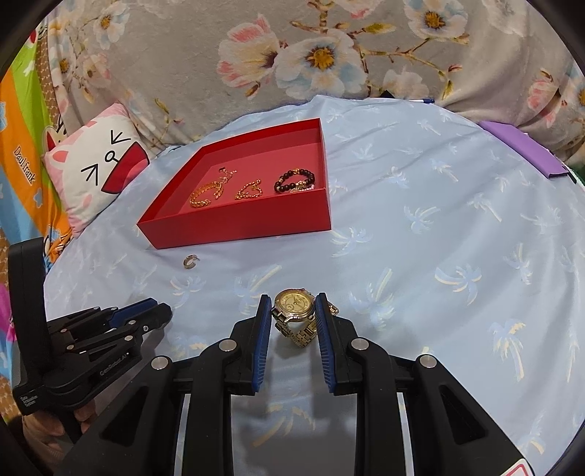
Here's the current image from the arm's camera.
Camera-to-point at <292, 66> range?
43 cm
Which has more distance from the camera: the point at <153, 336> or the point at <401, 116>?
the point at <401, 116>
Now determine: the point at <337, 197> or the point at <286, 145>, which is farther from the camera?
the point at <286, 145>
Distance of the point at <411, 75> from the lens?
39 cm
Quick one: depth of the point at <387, 140>?
34 cm
Could you tell me how far apart the point at <401, 116> and the point at <153, 336> really are?
53 cm
Estimate how far the point at <286, 145> lies from the point at <387, 140> in the physical scene.
18 cm
What's the 3D distance the point at <411, 75> to the point at <337, 197>?
45 cm
